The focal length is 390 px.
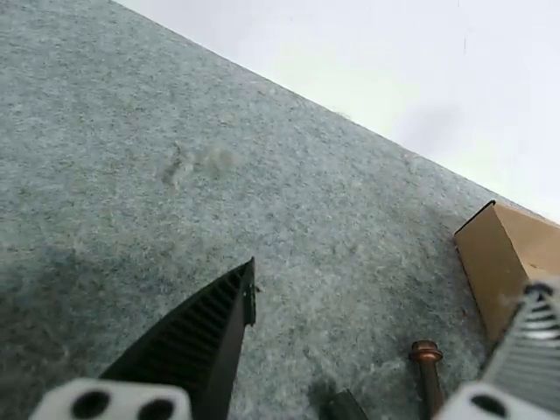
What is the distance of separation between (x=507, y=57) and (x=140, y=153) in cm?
35.1

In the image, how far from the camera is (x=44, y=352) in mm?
174

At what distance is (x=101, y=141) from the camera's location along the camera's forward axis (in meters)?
0.274

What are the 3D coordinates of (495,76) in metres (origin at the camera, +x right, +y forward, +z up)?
(0.215, 0.394, 0.134)

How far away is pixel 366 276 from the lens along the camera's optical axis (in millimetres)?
287

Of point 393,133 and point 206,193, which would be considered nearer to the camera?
point 206,193

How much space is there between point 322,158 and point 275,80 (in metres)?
0.124

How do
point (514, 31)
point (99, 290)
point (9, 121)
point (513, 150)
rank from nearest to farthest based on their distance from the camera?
point (99, 290)
point (9, 121)
point (514, 31)
point (513, 150)

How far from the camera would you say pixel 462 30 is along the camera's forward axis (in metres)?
0.373

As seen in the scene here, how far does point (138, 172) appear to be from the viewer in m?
0.267

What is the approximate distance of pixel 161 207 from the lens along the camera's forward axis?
254 millimetres

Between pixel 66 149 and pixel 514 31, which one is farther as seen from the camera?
pixel 514 31

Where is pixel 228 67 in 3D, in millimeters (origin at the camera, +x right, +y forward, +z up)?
(-53, 418, 151)

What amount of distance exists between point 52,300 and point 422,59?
38.0 centimetres

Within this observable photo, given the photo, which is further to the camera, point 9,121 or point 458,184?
point 458,184

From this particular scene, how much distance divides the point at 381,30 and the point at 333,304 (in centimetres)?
27.8

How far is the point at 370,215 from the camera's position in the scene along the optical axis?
0.340 meters

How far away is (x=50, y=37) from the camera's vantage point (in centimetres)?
33.2

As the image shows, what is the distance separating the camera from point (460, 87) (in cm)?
40.8

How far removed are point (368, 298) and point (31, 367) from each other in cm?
19.7

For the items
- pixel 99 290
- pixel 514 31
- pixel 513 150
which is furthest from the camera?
pixel 513 150

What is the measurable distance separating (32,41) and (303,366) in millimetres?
324

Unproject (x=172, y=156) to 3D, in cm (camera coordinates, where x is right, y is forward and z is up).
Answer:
(-7.9, 29.1, 4.0)
